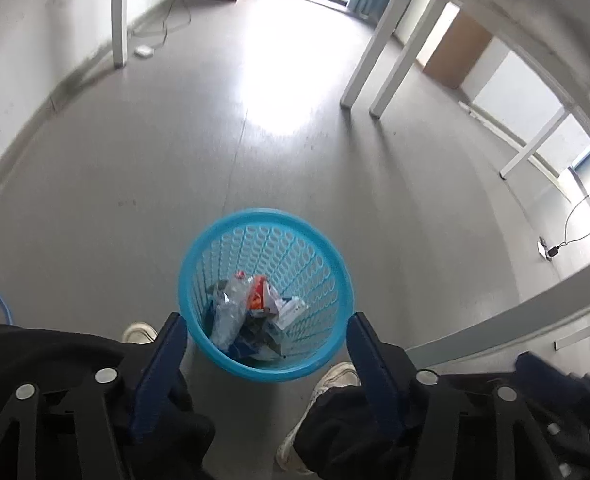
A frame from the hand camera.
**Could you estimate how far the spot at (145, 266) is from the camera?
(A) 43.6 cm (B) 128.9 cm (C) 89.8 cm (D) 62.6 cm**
D

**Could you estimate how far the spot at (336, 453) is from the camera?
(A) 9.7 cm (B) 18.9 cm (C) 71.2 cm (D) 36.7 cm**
D

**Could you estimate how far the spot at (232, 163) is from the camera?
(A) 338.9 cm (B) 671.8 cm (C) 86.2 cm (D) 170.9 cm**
C

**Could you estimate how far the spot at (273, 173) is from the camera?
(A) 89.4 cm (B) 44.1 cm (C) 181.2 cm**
A

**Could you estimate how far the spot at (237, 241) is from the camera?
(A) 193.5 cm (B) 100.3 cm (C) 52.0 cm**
C

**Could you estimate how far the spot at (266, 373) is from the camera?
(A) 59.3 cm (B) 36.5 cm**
B

